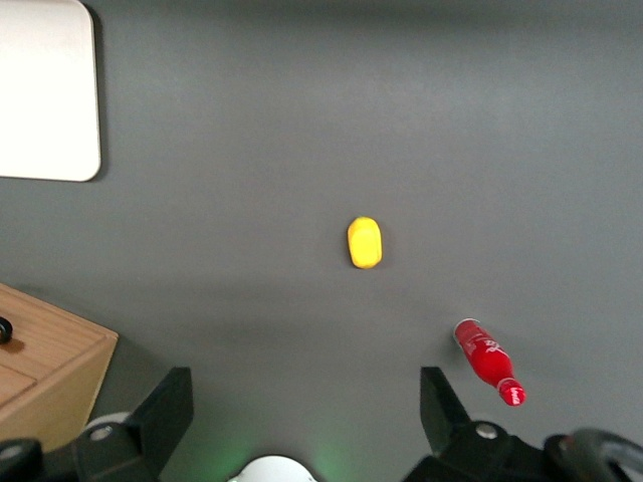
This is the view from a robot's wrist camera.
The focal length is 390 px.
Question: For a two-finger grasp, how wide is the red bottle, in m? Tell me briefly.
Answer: It's about 0.049 m across.

